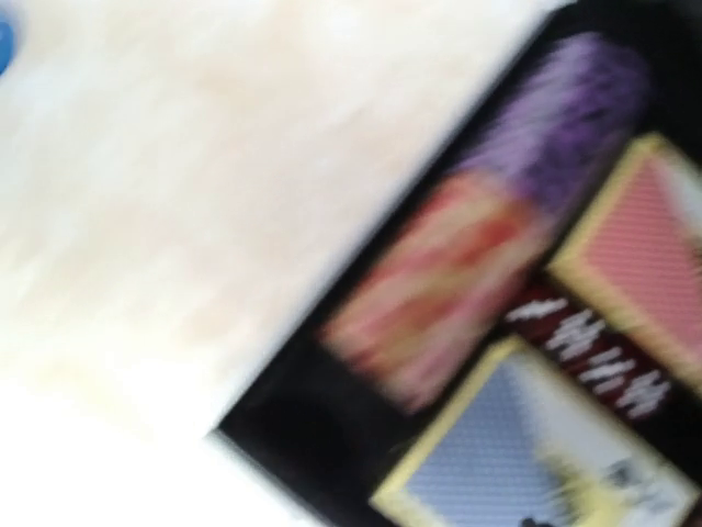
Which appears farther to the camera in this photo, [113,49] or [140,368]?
[113,49]

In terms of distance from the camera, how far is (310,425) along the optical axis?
0.551ft

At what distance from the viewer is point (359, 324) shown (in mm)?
157

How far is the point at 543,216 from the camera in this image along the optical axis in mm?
165

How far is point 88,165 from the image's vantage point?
0.203 m

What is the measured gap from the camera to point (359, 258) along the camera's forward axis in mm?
170

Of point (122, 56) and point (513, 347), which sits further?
point (122, 56)

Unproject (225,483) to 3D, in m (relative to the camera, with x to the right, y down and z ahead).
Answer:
(-0.042, 0.076, 0.185)

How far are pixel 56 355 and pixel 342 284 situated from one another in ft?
0.364

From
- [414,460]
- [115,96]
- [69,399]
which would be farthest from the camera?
[115,96]

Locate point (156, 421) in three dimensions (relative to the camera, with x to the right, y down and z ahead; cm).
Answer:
(-6.7, 5.5, 18.8)

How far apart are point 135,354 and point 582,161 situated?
166mm

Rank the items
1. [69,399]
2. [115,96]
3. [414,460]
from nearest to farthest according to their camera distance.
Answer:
[414,460]
[69,399]
[115,96]

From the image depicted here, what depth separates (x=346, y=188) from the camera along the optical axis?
0.673 feet

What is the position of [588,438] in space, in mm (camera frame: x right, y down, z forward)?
(78, 56, 168)

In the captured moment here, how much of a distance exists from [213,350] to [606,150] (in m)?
0.151

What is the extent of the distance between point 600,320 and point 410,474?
8.0 centimetres

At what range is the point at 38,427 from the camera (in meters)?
0.185

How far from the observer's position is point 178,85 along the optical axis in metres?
0.210

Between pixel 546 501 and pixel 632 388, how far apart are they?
47 millimetres

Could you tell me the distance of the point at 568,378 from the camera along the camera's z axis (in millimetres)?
173

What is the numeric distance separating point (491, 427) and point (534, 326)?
0.036 meters

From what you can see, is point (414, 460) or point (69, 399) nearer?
point (414, 460)
